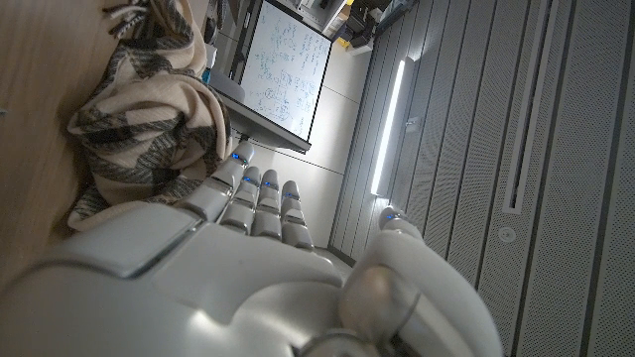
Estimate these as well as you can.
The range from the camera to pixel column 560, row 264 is 97.6 centimeters.
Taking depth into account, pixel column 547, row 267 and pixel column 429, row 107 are 122.8 centimeters apart.
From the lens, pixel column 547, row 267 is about 101.0 centimeters away.
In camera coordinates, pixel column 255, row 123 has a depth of 66.3 centimeters.
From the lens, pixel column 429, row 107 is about 180.1 centimeters away.
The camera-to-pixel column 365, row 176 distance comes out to 231.7 centimeters.
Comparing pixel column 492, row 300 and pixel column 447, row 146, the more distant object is pixel column 447, row 146.
